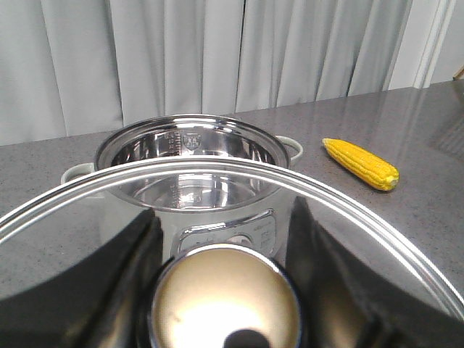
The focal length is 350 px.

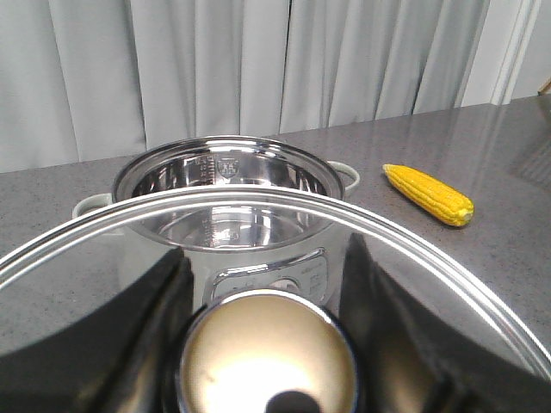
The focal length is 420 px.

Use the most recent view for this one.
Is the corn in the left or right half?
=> right
